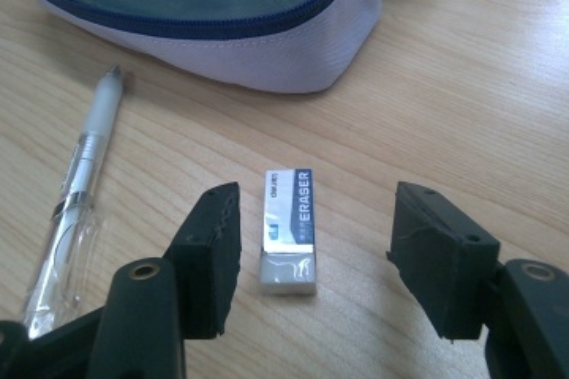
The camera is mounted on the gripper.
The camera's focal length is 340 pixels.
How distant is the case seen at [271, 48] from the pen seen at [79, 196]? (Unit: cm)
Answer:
9.4 cm.
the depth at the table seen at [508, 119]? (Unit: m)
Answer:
0.147 m.
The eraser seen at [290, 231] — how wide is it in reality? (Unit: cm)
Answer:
1.7 cm.
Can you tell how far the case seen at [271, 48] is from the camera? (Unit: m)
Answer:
0.136 m.
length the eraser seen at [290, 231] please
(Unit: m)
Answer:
0.043 m.
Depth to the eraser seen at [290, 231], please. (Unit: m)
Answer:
0.113 m.
